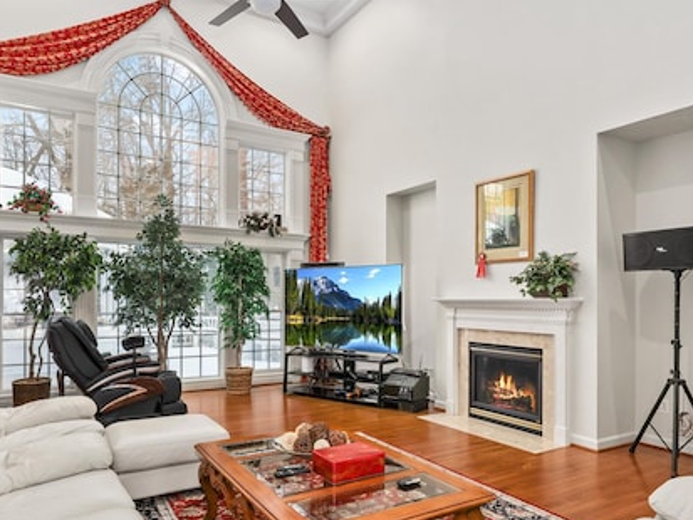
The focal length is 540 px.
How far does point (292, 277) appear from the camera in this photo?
680 centimetres

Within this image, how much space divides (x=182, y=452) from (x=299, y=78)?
6079 millimetres

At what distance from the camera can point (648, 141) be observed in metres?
4.53

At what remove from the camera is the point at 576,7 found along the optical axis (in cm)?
453

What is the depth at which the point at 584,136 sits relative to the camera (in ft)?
14.6

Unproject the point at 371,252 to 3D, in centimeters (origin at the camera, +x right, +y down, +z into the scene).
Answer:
(32, -10, 702)

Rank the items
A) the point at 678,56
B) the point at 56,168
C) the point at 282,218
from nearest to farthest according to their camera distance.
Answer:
1. the point at 678,56
2. the point at 56,168
3. the point at 282,218

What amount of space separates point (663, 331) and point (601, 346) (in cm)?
53

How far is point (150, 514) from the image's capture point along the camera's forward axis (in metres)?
2.98

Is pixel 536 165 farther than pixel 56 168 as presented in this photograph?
No

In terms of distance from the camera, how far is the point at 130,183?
6639 millimetres

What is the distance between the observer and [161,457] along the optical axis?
3.12 meters

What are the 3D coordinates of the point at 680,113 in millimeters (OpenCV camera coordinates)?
(2392, -1055, 3882)

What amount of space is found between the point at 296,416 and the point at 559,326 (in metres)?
2.64

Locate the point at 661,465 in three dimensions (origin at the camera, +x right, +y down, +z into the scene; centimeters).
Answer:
(227, 148, 393)

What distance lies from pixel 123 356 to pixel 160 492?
237 cm

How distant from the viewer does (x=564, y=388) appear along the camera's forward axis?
14.9 ft

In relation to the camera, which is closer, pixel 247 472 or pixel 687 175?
pixel 247 472

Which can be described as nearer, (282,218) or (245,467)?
(245,467)

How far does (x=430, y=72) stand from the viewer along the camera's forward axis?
6.09 m

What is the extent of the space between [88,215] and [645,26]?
5850mm

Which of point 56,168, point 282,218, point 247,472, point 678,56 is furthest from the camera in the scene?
point 282,218

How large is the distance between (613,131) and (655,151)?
1.51 feet
